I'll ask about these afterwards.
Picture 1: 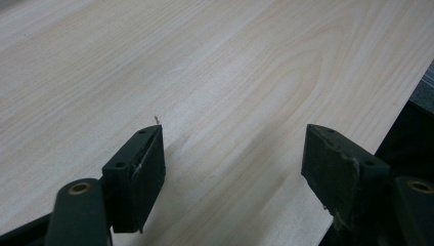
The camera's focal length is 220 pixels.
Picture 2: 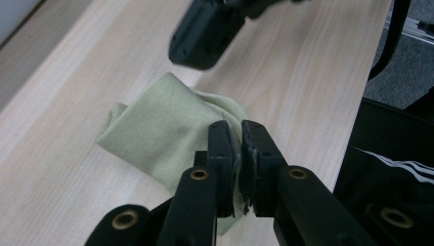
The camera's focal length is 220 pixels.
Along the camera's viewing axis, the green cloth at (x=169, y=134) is 10 centimetres out.
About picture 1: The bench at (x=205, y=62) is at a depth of 14 centimetres.
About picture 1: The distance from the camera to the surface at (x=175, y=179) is 11 centimetres.
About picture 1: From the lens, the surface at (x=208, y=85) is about 13 centimetres away.
